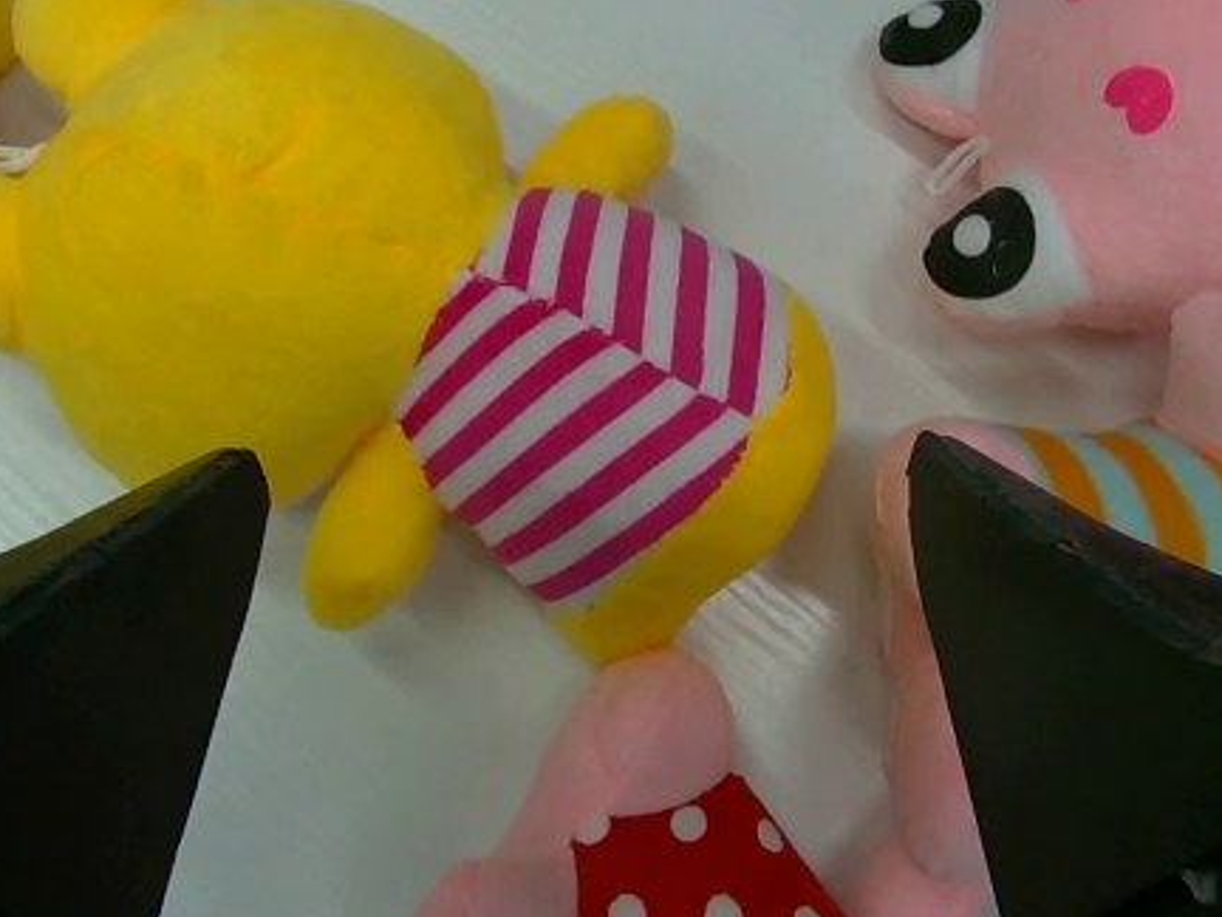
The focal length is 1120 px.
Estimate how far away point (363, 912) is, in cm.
26.2
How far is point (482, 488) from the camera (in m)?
0.226
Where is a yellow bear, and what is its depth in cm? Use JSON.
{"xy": [272, 244], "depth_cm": 21.3}
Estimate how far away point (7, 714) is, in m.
0.088
